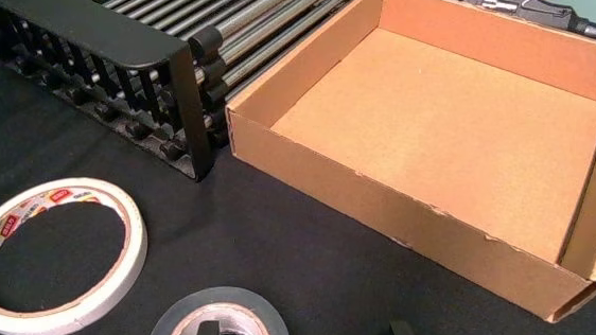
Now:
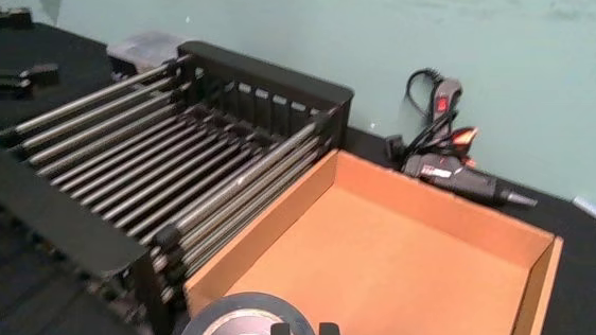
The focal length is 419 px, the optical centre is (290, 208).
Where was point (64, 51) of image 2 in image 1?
out of view
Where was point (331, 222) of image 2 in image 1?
[379, 62]
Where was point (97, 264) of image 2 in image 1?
[127, 58]
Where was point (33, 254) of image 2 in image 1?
[51, 101]
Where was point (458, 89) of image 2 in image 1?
out of view
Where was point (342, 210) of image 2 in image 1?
[390, 51]
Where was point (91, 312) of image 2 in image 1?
[121, 151]
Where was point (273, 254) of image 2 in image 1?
[316, 94]
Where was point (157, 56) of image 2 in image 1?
out of view
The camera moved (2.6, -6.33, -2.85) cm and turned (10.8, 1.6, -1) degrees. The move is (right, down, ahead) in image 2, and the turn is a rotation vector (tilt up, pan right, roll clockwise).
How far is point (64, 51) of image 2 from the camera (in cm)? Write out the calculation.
In image 1: out of view, so can't triangulate
Depth by eye ~ 68.2 cm
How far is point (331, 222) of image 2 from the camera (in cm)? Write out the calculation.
In image 1: (379, 62)
Lens distortion: small
With the camera's turn undone = (379, 62) rotated by (-10.8, -1.6, 1) degrees = (365, 148)
Parallax in y = 148 - 222 = -74 px
Pixels from centre = 148 - 208 = -60 px
Depth = (focal length * move down - pixels from centre * move ahead) / parallax = (419 * (-6.33) - (-60) * (-2.85)) / (-74) = (-2652.27 - 171) / (-74) = -2823.27 / (-74) = 38.2 cm
